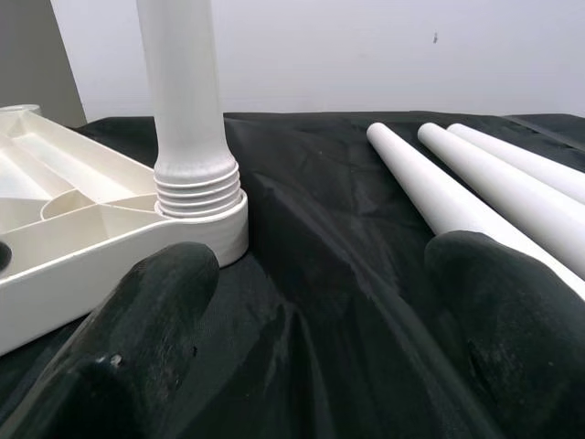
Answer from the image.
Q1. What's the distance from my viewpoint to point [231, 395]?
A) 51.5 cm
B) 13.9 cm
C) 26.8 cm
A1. B) 13.9 cm

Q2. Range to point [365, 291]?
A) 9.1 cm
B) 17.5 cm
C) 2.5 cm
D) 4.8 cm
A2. B) 17.5 cm

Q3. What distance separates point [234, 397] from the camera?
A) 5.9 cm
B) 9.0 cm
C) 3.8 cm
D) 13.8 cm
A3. D) 13.8 cm

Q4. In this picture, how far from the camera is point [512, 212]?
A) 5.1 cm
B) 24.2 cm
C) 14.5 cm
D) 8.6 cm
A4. B) 24.2 cm

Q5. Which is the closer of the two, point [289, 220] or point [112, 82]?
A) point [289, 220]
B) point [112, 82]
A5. A) point [289, 220]

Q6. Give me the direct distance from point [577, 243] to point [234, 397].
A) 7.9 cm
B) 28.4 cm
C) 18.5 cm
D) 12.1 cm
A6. C) 18.5 cm

